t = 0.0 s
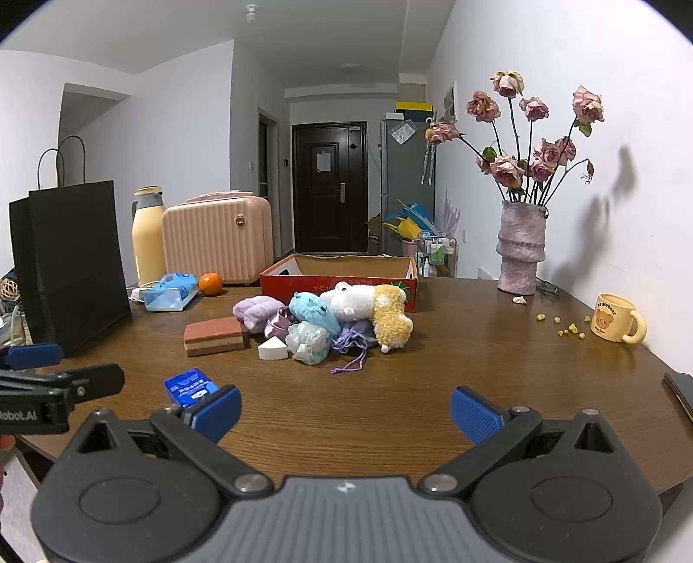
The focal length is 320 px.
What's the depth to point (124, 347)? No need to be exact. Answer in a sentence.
In camera coordinates, point (124, 347) has a depth of 19 in.
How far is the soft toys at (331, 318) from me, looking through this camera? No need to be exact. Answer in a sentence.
In this image, the depth of the soft toys at (331, 318) is roughly 19 in.
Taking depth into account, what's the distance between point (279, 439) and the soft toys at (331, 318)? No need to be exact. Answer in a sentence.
The estimated distance from the soft toys at (331, 318) to point (279, 439) is 8 in.
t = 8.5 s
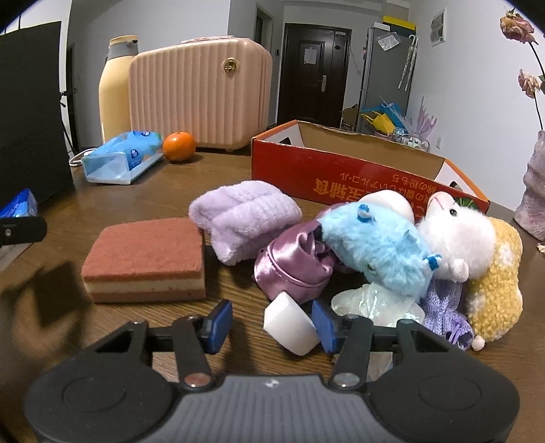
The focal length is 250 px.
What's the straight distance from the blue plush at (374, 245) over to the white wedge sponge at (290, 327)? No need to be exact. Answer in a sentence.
The Euclidean distance from the blue plush at (374, 245) to the white wedge sponge at (290, 327) measures 3 in.
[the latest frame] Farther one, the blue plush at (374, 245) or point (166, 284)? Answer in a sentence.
Of the blue plush at (374, 245) and point (166, 284), the camera is farther from point (166, 284).
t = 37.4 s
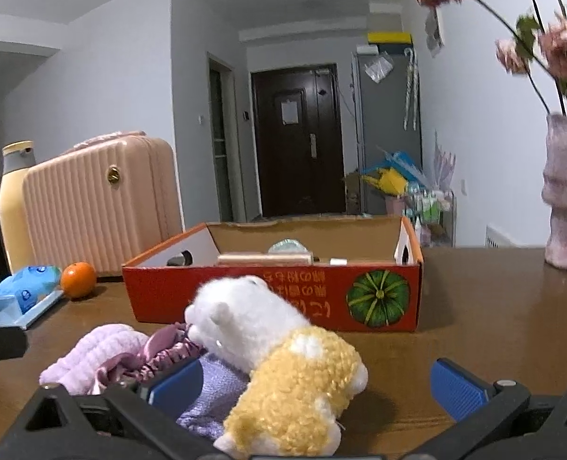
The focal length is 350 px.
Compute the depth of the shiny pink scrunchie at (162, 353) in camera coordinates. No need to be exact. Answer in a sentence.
The range from the camera to the shiny pink scrunchie at (162, 353) is 10 in.
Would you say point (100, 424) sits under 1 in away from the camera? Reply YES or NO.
NO
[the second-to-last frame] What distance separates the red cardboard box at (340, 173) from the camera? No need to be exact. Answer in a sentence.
The z-distance from the camera to the red cardboard box at (340, 173) is 11 in.
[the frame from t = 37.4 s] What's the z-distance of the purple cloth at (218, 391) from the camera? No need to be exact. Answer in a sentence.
The camera's distance to the purple cloth at (218, 391) comes out to 8 in.
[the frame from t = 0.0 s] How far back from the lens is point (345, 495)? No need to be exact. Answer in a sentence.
Looking through the camera, point (345, 495) is about 2 in away.
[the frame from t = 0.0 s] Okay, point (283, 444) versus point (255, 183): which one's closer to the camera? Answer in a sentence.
Measured from the camera, the closer of point (283, 444) and point (255, 183) is point (283, 444).
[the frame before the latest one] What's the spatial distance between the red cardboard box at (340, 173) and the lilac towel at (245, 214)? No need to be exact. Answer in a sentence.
The straight-line distance between the red cardboard box at (340, 173) and the lilac towel at (245, 214) is 6 in.
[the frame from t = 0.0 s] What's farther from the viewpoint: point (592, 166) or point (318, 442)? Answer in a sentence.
Of the pair point (592, 166) and point (318, 442), the one farther out is point (592, 166).
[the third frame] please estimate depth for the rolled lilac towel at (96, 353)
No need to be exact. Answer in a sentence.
Measured from the camera, the rolled lilac towel at (96, 353) is 9 in away.
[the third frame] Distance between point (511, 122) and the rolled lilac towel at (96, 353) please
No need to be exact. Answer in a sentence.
From point (511, 122) to the rolled lilac towel at (96, 353) it is 52 in.
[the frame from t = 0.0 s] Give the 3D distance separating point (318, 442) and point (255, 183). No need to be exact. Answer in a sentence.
Taking depth into account, point (318, 442) and point (255, 183) are 145 in apart.
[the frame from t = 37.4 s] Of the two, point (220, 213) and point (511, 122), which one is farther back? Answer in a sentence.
Checking point (220, 213) against point (511, 122), the farther from the camera turns out to be point (220, 213).
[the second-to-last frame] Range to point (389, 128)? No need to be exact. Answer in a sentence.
The scene depth at point (389, 128) is 83 in.
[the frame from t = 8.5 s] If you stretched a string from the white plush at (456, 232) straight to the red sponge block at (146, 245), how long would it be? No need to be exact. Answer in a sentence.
In the real scene, the white plush at (456, 232) and the red sponge block at (146, 245) are separated by 9 in, point to point.
